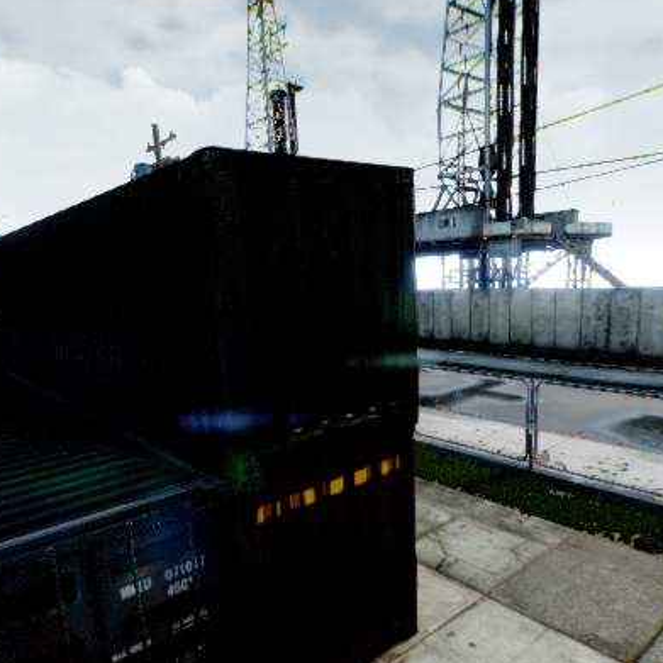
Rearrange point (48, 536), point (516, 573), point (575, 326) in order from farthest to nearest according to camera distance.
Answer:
point (575, 326)
point (516, 573)
point (48, 536)

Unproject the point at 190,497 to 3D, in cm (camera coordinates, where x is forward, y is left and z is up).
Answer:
(490, 131, -157)

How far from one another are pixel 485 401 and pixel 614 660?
550 inches

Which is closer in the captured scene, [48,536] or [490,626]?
[48,536]

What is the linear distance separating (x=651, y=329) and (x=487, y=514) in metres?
16.6

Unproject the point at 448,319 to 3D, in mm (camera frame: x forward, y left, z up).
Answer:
(30921, -6609, 458)

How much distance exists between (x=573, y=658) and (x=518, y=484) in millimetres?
5705

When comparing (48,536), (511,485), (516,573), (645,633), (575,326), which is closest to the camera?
(48,536)

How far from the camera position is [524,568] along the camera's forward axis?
27.8 feet

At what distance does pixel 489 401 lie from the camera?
20058 mm

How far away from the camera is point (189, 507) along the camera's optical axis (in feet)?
15.8

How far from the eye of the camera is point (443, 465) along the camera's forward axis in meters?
13.3

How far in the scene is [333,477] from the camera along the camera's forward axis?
233 inches

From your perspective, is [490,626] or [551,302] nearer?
[490,626]

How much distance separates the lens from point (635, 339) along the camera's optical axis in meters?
23.5

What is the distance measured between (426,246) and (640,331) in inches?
666

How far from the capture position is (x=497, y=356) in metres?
28.1

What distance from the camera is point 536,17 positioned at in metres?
37.6

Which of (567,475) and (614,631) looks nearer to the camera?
(614,631)

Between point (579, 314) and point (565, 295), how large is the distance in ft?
3.55

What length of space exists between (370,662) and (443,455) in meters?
8.51

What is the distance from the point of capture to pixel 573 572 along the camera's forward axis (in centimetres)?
832

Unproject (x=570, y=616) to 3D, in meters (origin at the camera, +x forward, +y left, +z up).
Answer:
(7.24, -3.36, -4.02)
